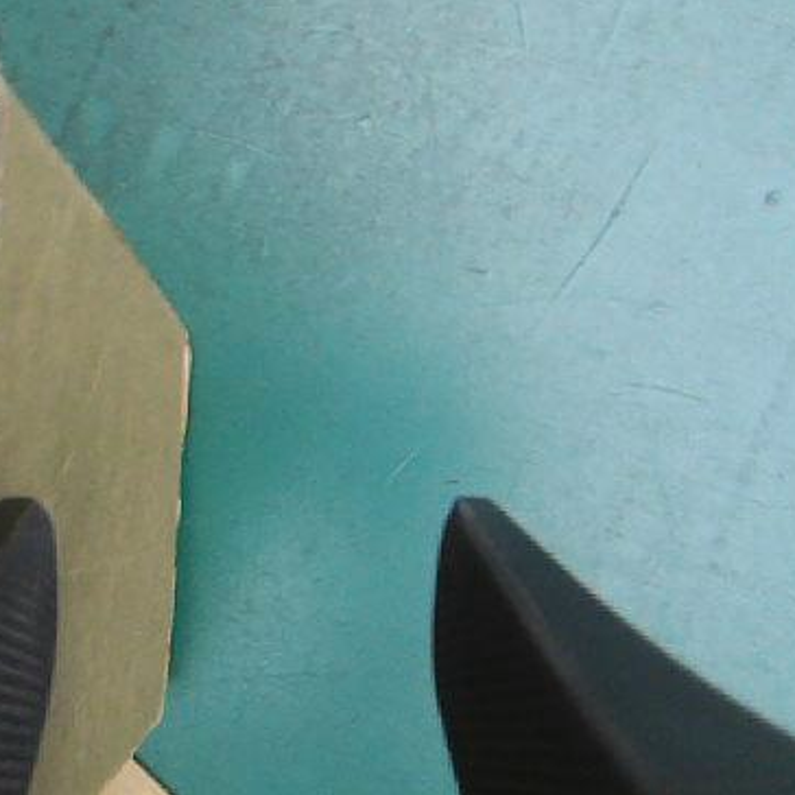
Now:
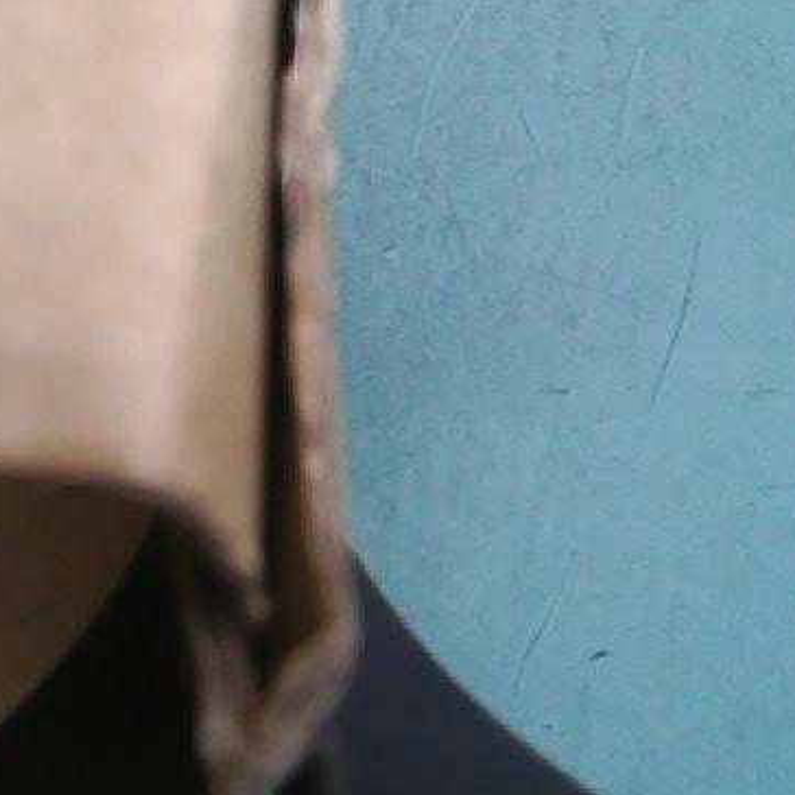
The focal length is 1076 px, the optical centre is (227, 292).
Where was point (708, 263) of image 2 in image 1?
[649, 179]
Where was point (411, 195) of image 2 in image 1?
[396, 70]
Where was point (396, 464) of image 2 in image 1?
[325, 307]
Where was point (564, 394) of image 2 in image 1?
[482, 274]
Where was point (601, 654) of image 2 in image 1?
[452, 481]
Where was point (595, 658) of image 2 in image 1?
[446, 484]
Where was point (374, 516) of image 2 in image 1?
[297, 345]
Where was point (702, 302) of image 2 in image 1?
[630, 214]
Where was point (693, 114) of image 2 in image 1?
[684, 30]
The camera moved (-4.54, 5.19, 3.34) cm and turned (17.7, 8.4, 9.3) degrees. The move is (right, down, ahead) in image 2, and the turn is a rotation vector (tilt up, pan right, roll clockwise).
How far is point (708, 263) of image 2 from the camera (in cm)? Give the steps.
Same point in image 1: (649, 179)
Lens distortion: small
With the camera's turn undone = (649, 179) rotated by (-17.7, -8.4, -9.3) degrees = (481, 459)
Disparity in x = 481 - 708 = -227 px
Pixels from centre = 481 - 227 = 254 px
Depth = (focal length * move right - pixels from centre * move ahead) / disparity = (1076 * (-4.54) - 254 * 3.34) / (-227) = (-4885.04 - 848.36) / (-227) = -5733.4 / (-227) = 25.3 cm
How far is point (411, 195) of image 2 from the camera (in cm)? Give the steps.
Same point in image 1: (396, 70)
Lens distortion: small
With the camera's turn undone = (396, 70) rotated by (-17.7, -8.4, -9.3) degrees = (225, 395)
Disparity in y = 395 - 195 = 200 px
Pixels from centre = 395 - 292 = 103 px
Depth = (focal length * move down - pixels from centre * move ahead) / disparity = (1076 * 5.19 - 103 * 3.34) / 200 = (5584.44 - 344.02) / 200 = 5240.42 / 200 = 26.2 cm
